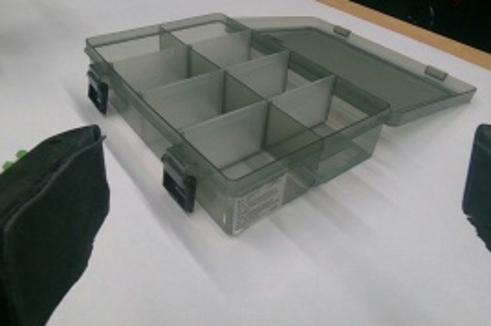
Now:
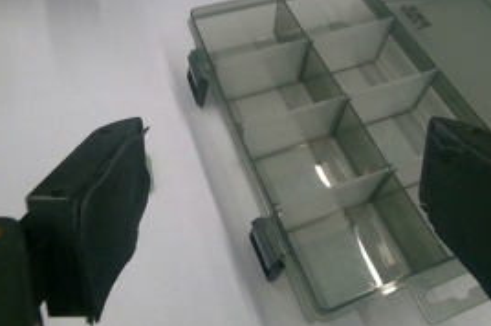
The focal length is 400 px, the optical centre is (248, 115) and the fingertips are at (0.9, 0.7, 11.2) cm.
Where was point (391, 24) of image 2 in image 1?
[250, 33]
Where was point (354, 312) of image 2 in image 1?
[266, 219]
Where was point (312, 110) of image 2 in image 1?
[199, 85]
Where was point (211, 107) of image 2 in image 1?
[113, 112]
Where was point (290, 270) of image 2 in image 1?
[202, 184]
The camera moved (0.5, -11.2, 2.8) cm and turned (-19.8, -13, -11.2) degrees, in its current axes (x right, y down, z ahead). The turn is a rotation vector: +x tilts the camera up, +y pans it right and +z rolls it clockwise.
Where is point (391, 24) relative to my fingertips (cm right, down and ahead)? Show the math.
Match in image 1: (250, 33)
Lens distortion: small
Without the rotation = (250, 33) rotated by (19.8, 13, 11.2) degrees = (385, -122)
Shift in y = -122 - 24 = -146 px
Pixels from centre = -122 - 115 = -237 px
Depth = (focal length × move down - pixels from centre × move ahead) / shift = (400 × (-11.2) - (-237) × 2.8) / (-146) = (-4480 - (-663.6)) / (-146) = -3816.4 / (-146) = 26.1 cm
Right of the camera = (x - centre x) × depth / focal length = (391 - 248) × 26.1 / 400 = 9.3 cm
Down from the camera = (y - centre y) × depth / focal length = (24 - 115) × 26.1 / 400 = -5.9 cm
From the fingertips = (right, down, depth) - fingertips = (9.3, -5.9, 26.1) - (0.9, 0.7, 11.2) = (8.4, -6.6, 14.9) cm
Would closing now pinch that exact spot? no
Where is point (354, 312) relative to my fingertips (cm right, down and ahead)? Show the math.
Match in image 1: (266, 219)
Lens distortion: small
Without the rotation = (266, 219) rotated by (19.8, 13, 11.2) degrees = (350, 90)
Shift in y = 90 - 312 = -222 px
Pixels from centre = 90 - 115 = -25 px
Depth = (focal length × move down - pixels from centre × move ahead) / shift = (400 × (-11.2) - (-25) × 2.8) / (-222) = (-4480 - (-70)) / (-222) = -4410 / (-222) = 19.9 cm
Right of the camera = (x - centre x) × depth / focal length = (354 - 248) × 19.9 / 400 = 5.3 cm
Down from the camera = (y - centre y) × depth / focal length = (312 - 115) × 19.9 / 400 = 9.8 cm
From the fingertips = (right, down, depth) - fingertips = (5.3, 9.8, 19.9) - (0.9, 0.7, 11.2) = (4.4, 9.1, 8.7) cm
Would closing now pinch that exact spot? no
